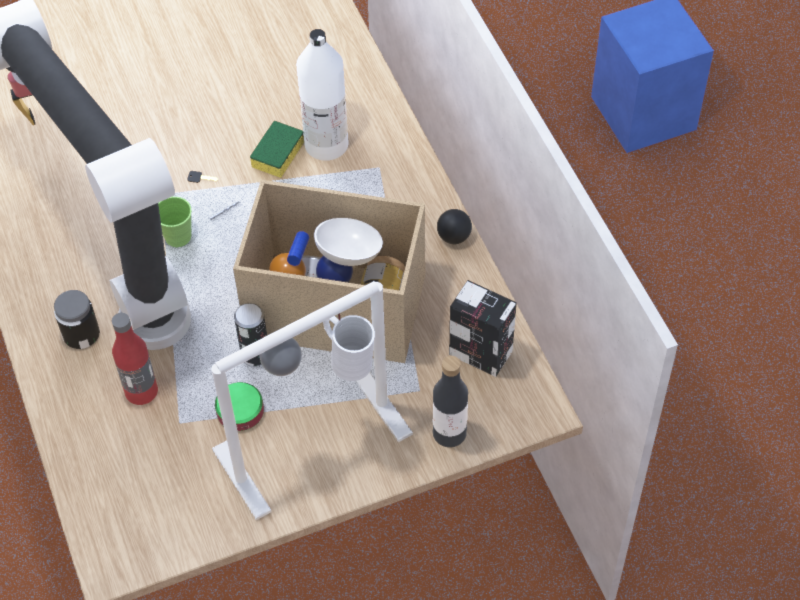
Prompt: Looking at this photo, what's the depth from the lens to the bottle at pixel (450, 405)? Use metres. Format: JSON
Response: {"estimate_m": 2.63}

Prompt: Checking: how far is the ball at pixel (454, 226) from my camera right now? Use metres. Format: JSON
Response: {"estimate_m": 2.95}

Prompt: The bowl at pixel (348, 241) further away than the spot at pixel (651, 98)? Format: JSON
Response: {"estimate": false}

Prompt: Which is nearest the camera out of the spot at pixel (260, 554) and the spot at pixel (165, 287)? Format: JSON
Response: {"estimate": "spot at pixel (165, 287)"}

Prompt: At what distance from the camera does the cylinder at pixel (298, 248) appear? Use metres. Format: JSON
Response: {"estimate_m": 2.78}

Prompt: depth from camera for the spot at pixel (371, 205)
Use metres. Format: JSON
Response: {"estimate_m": 2.80}

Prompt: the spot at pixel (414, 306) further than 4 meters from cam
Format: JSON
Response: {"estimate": false}

